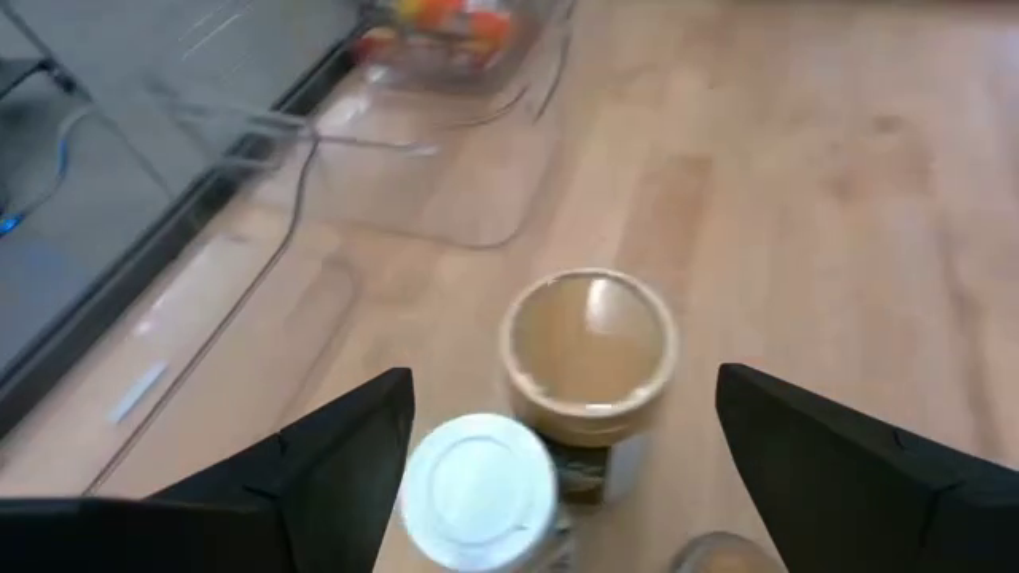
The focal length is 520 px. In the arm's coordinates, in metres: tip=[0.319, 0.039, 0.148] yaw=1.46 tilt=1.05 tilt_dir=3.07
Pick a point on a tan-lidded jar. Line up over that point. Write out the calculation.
Tan-lidded jar: at (588, 354)
Spot straight below the gripper: (560, 463)
Gap right in the picture ≈ 0.012 m
Gap up in the picture ≈ 0.042 m
Picture right, in the arm's axes = (cos(yaw), sin(yaw)) = (cos(1.46), sin(1.46)) = (0.111, 0.994)
Picture up, in the arm's axes = (-sin(yaw), cos(yaw)) = (-0.994, 0.111)
Move = gap right × picture right + gap up × picture up = 0.012 × (0.111, 0.994) + 0.042 × (-0.994, 0.111) = (-0.040, 0.017) m
Target = tip + move = (0.319, 0.039) + (-0.040, 0.017) = (0.279, 0.056) m
Length of the move = √((-0.040)² + 0.017²) = 0.043 m
Lined up to begin with (within 0.02 m)? 0.043 ≥ 0.02, so no
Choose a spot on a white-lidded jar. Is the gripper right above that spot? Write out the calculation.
White-lidded jar: at (476, 487)
Spot straight below the gripper: (560, 463)
Gap right in the picture ≈ -0.024 m
Gap up in the picture ≈ -0.006 m
Picture right, in the arm's axes = (cos(yaw), sin(yaw)) = (cos(1.46), sin(1.46)) = (0.111, 0.994)
Picture up, in the arm's axes = (-sin(yaw), cos(yaw)) = (-0.994, 0.111)
Move = gap right × picture right + gap up × picture up = -0.024 × (0.111, 0.994) + (-0.006) × (-0.994, 0.111) = (0.003, -0.025) m
Target = tip + move = (0.319, 0.039) + (0.003, -0.025) = (0.322, 0.014) m
Length of the move = √(0.003² + (-0.025)²) = 0.025 m
Lined up (within 0.02 m)? 0.025 ≥ 0.02, so no
